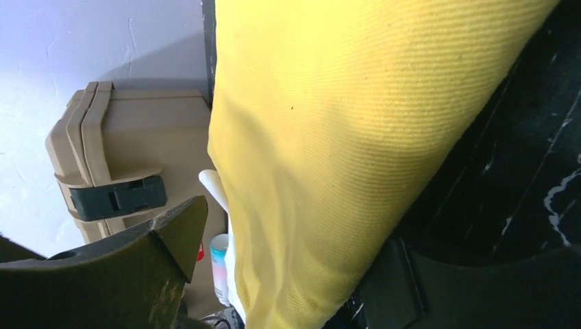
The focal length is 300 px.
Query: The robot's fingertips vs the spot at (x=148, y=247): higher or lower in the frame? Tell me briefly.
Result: The robot's fingertips are higher in the frame.
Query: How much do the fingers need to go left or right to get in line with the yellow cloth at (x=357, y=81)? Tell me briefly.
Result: Just about 2.7 cm to the right.
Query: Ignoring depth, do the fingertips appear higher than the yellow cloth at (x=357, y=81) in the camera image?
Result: No.
